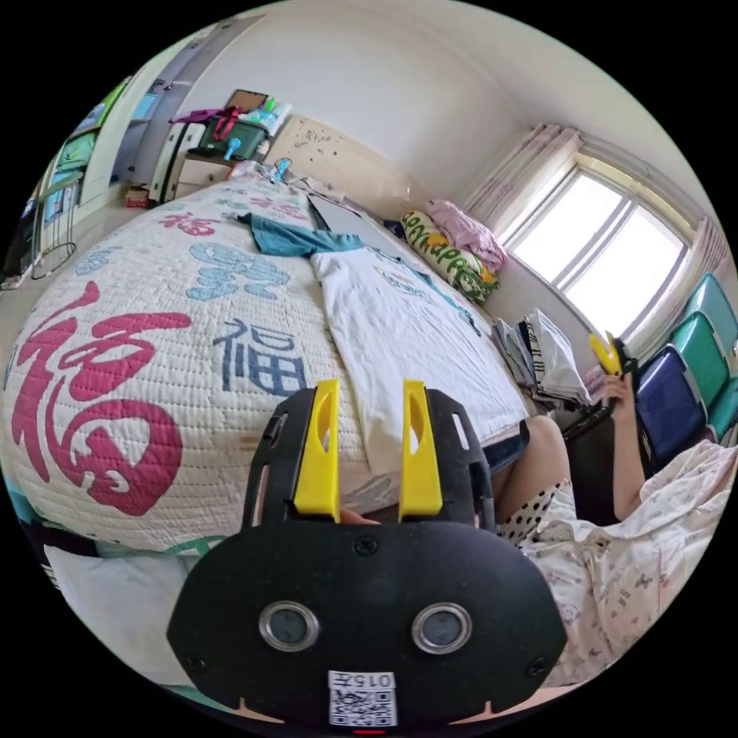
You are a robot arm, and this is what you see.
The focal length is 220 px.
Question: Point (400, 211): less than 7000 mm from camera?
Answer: Yes

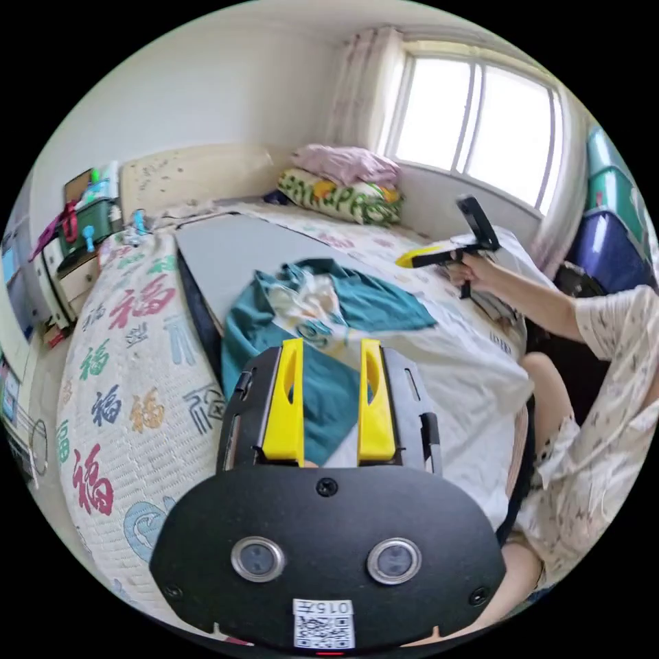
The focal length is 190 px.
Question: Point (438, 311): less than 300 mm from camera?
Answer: No

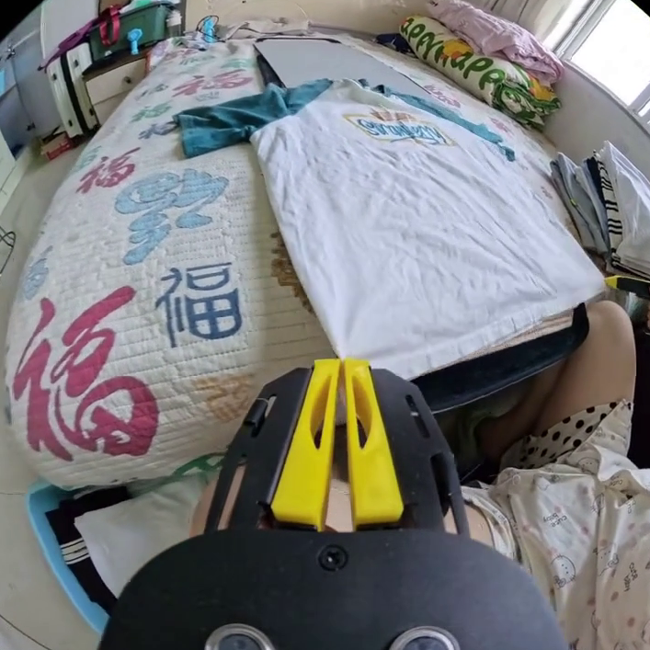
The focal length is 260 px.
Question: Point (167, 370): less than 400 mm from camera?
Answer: Yes

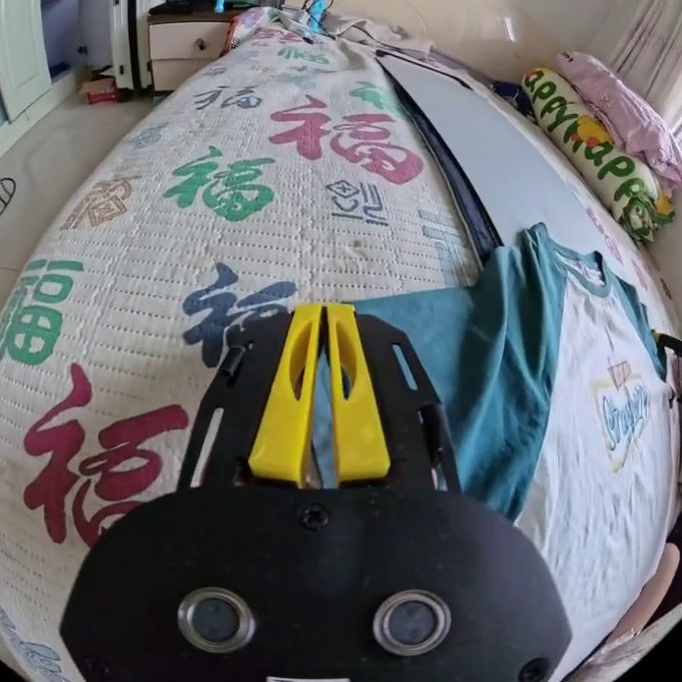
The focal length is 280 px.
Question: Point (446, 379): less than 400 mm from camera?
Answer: Yes

